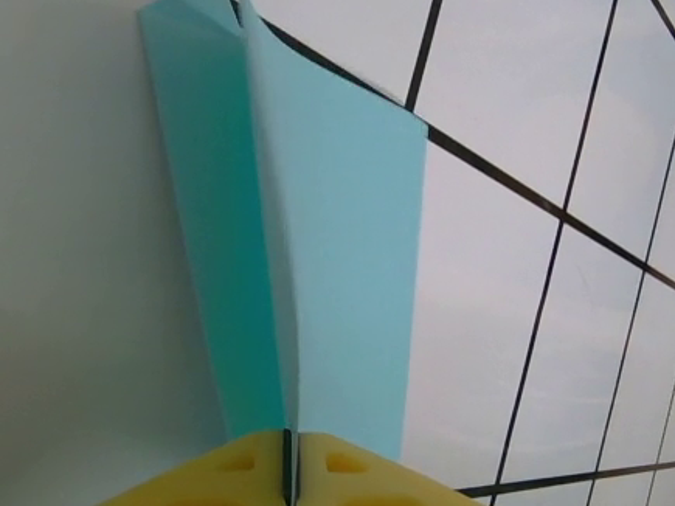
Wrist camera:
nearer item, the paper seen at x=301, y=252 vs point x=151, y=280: point x=151, y=280
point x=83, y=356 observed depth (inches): 4
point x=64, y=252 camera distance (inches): 4
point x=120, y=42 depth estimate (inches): 4
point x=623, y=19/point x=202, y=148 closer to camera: point x=202, y=148
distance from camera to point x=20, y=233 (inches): 4
